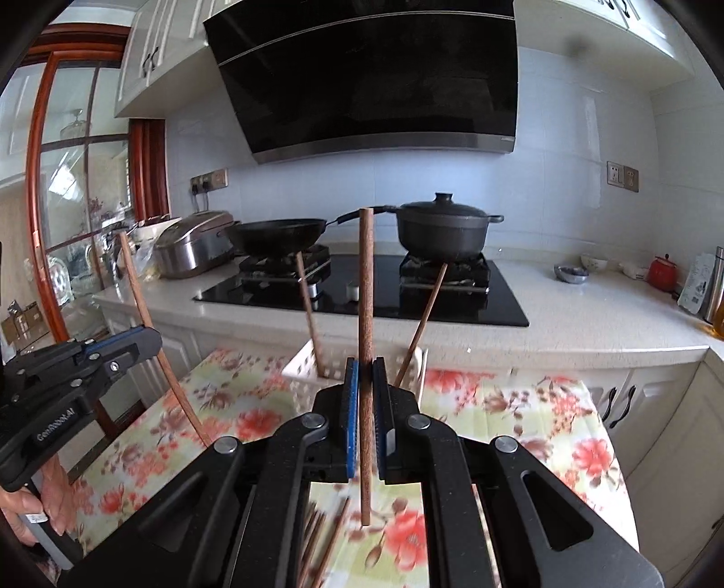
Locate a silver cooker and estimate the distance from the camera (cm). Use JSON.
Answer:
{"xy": [195, 247], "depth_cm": 85.4}

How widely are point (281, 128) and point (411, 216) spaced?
580mm

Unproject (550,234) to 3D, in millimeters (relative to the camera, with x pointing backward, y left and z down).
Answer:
(-818, -664, -229)

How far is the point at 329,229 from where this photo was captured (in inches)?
41.25

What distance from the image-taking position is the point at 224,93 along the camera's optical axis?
0.911m

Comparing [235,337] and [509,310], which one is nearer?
[509,310]

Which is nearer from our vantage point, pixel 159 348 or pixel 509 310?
pixel 159 348

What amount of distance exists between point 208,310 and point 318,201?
0.613 metres

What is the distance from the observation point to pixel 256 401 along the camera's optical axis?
447 mm

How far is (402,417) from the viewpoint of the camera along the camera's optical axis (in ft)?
0.280

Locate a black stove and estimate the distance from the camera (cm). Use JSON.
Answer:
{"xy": [388, 296], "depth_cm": 60.9}

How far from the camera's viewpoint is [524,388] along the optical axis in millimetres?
428

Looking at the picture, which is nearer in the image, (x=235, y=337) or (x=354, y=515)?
(x=354, y=515)

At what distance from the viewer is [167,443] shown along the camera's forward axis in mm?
331

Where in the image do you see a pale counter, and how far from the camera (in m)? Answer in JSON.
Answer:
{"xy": [588, 326], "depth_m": 0.421}

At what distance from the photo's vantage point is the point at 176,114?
1006 millimetres

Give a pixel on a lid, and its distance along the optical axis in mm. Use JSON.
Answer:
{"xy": [443, 206], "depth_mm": 592}

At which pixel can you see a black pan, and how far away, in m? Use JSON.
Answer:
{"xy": [276, 235], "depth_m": 0.657}

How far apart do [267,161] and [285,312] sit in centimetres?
67.1

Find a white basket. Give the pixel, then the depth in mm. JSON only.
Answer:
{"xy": [303, 362], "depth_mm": 331}

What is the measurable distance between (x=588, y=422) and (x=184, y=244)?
118.5 cm

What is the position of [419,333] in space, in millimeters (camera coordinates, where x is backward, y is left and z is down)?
(-311, -63, 39)

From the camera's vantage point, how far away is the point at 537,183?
0.768m
